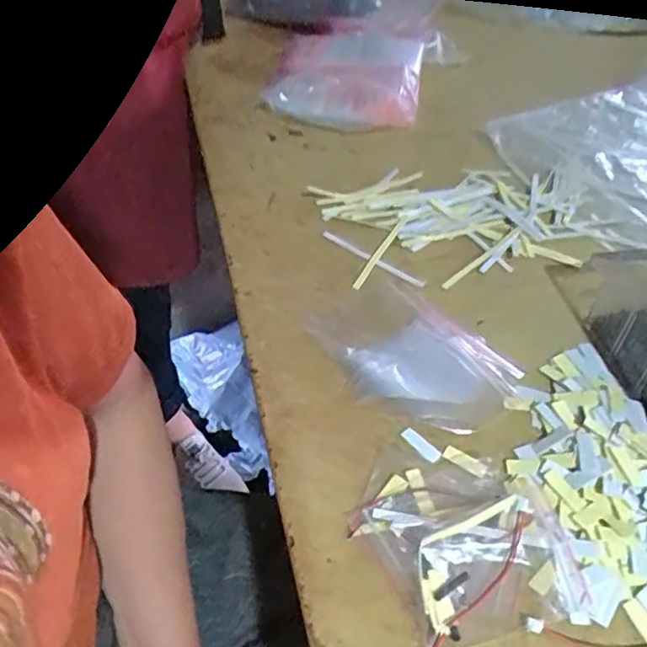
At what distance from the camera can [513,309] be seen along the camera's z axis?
0.496m

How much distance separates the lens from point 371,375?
17.18 inches

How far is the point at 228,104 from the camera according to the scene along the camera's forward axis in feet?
2.251

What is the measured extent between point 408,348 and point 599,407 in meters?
0.135

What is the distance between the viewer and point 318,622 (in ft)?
1.078

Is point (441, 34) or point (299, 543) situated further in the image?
point (441, 34)

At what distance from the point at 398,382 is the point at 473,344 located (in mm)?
68

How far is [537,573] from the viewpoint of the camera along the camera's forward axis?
1.141ft

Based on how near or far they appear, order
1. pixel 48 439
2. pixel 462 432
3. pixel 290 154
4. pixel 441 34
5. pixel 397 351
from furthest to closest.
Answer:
pixel 441 34 > pixel 290 154 > pixel 397 351 > pixel 462 432 > pixel 48 439

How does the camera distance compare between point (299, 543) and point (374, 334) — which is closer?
point (299, 543)

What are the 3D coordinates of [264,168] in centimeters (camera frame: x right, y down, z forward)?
(-5.8, -15.1, 61.2)

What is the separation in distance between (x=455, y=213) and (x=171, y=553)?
0.362 metres

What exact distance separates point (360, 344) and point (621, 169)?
30.2cm

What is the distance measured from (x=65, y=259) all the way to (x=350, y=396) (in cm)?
20.0

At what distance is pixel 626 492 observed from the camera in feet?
1.230

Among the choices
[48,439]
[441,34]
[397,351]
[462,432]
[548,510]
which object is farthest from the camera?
[441,34]

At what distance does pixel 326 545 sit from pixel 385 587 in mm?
40

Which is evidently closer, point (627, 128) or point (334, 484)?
point (334, 484)

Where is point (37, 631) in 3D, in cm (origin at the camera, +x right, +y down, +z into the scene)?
(-15.1, 16.2, 33.1)

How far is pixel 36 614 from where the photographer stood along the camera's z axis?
0.330m

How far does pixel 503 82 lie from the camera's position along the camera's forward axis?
677 millimetres

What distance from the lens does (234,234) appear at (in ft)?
1.772

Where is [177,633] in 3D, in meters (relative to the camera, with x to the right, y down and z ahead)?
(-0.101, 0.213, 0.433)
